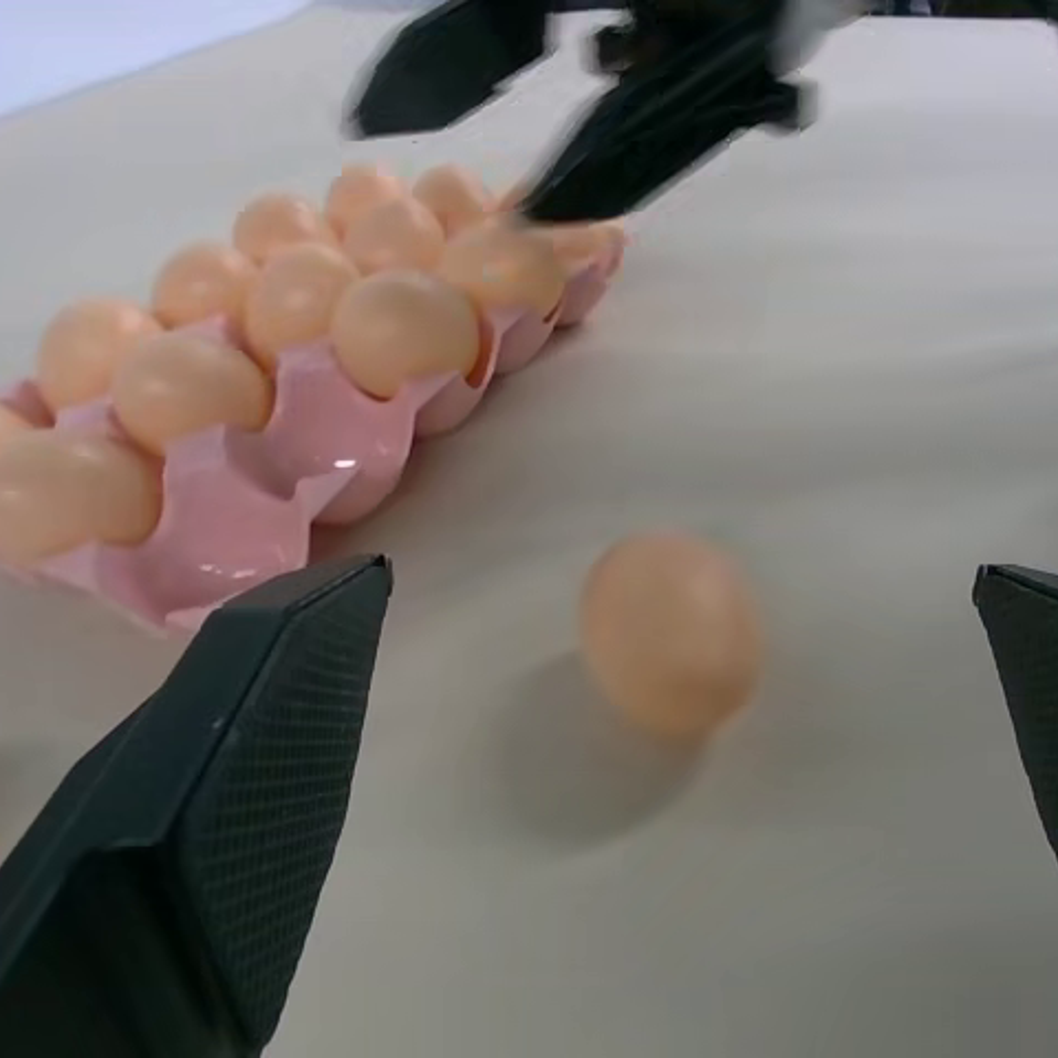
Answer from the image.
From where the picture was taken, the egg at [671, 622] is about 17.0 cm away.
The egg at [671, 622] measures 3.7 cm across.
